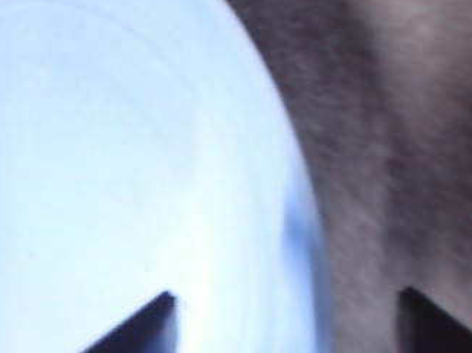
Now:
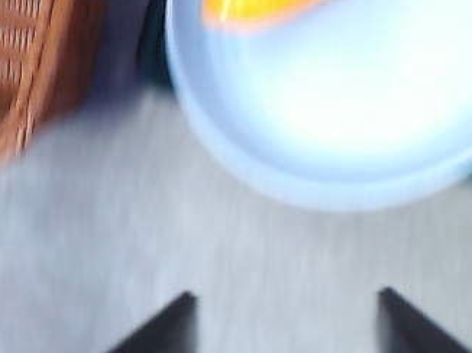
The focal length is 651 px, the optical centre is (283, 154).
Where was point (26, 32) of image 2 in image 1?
out of view
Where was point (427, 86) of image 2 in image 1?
out of view
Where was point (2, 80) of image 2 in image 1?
out of view
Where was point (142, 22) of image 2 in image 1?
out of view
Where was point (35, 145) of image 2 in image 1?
out of view
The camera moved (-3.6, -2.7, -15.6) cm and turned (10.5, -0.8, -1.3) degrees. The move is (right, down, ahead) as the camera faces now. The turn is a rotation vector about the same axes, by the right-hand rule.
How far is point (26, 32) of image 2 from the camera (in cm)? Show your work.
Match in image 1: out of view, so can't triangulate
Depth by eye ≈ 40.2 cm
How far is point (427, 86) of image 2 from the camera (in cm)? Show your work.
Match in image 1: out of view, so can't triangulate
Depth by eye ≈ 29.1 cm
